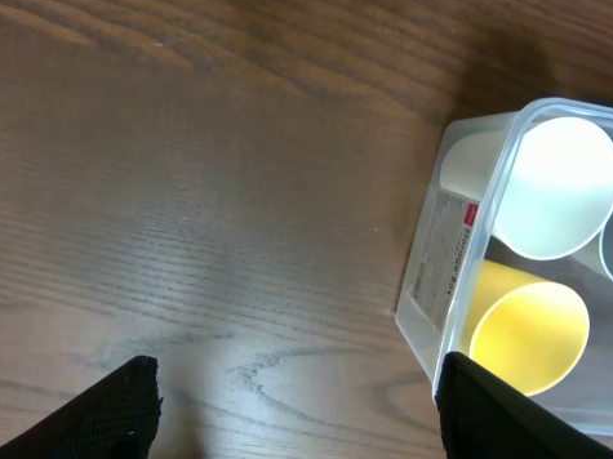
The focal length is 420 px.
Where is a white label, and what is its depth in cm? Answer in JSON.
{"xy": [451, 221], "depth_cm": 25.8}
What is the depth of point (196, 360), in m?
0.320
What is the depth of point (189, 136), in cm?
27.8
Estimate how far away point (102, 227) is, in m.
0.286
